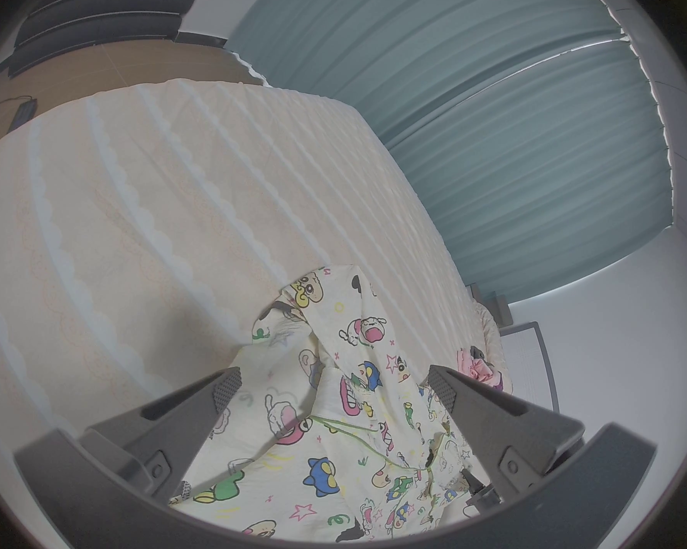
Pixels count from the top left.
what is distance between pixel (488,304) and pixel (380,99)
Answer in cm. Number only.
190
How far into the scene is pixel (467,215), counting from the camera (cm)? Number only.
128
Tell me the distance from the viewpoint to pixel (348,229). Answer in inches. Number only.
14
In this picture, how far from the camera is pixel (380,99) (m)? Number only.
1.00
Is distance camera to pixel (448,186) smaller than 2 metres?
Yes.
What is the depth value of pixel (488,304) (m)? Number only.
1.65
